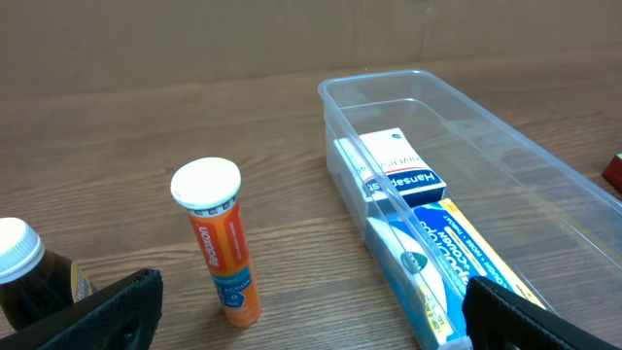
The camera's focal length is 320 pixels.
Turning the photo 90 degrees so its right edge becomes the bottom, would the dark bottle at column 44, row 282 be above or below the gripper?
above
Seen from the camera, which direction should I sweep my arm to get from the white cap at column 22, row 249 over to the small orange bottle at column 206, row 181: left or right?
right
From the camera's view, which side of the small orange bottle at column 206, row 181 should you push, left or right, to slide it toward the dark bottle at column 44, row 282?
right
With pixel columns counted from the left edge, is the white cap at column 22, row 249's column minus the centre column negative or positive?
negative
